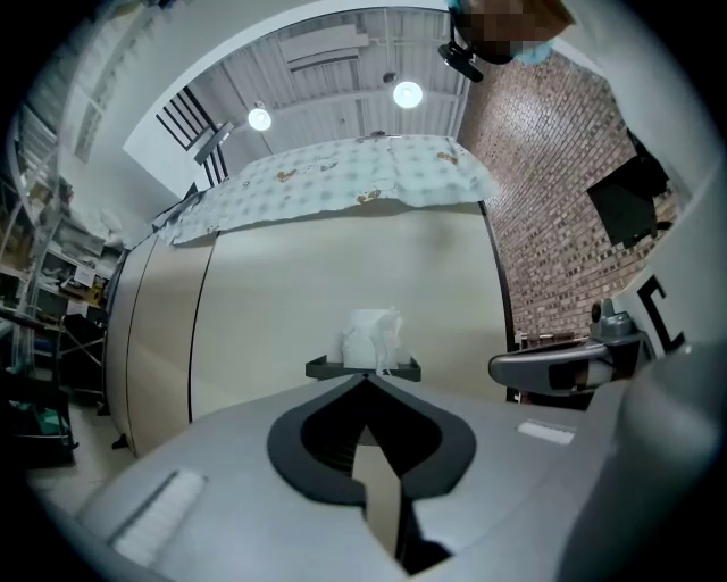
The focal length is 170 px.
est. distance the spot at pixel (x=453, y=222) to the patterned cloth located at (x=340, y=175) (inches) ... 14.2
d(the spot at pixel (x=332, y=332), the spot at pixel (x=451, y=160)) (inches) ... 24.3
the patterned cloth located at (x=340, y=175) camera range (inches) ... 18.6
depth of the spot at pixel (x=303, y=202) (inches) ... 18.1
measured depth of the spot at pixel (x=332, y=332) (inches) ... 13.9
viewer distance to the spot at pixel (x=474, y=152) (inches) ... 97.1
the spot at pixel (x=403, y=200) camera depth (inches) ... 15.7
